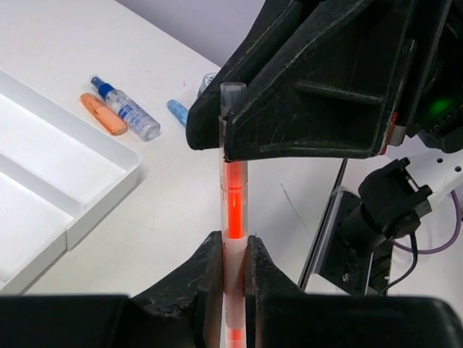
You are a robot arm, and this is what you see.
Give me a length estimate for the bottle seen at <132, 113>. 5.3in.
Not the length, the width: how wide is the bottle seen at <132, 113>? 1.2in.
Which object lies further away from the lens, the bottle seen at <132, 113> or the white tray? The bottle.
